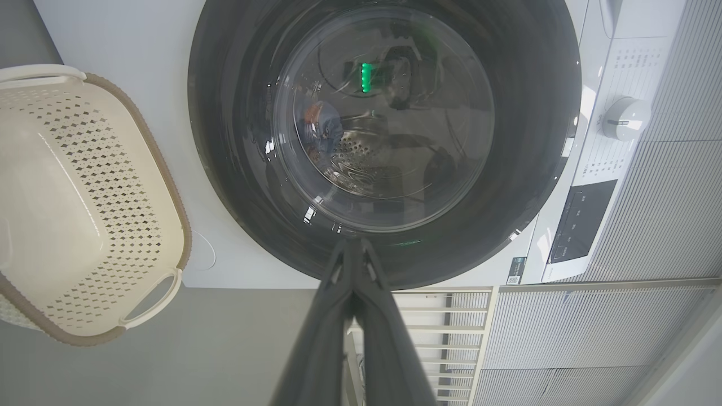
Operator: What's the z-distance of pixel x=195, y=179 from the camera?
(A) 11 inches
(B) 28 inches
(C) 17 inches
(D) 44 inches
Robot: (C) 17 inches
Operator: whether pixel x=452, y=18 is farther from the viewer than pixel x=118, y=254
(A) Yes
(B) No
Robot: (B) No
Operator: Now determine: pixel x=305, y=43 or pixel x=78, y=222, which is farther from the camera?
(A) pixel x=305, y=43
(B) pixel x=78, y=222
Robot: (B) pixel x=78, y=222
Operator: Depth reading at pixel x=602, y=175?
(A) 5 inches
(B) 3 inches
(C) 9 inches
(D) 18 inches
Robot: (D) 18 inches
